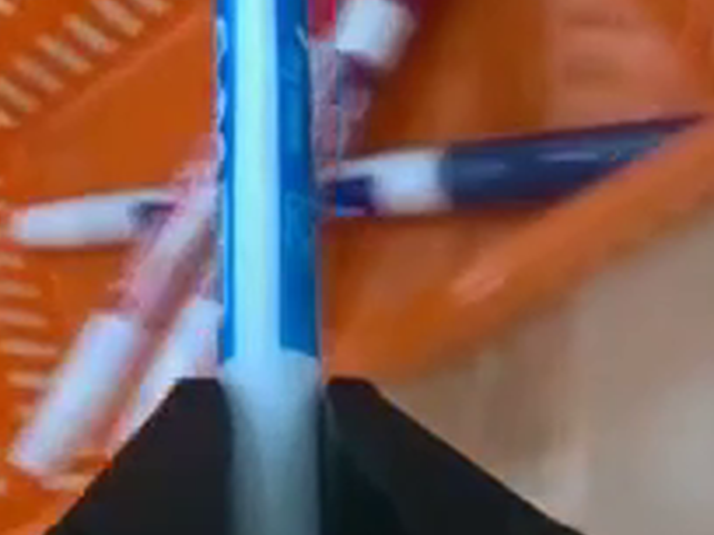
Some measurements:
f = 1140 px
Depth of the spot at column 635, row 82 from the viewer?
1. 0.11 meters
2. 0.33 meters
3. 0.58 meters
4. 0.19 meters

4

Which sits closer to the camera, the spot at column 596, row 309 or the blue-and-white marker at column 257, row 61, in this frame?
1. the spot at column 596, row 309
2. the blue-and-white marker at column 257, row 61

2

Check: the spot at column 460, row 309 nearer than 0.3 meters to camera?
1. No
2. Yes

2

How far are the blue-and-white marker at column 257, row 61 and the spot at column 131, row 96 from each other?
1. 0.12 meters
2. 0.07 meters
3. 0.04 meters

1

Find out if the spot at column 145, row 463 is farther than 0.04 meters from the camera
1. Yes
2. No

1

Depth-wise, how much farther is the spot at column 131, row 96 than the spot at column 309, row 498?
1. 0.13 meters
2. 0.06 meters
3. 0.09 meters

1

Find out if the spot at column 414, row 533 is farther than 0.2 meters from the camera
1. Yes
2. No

2

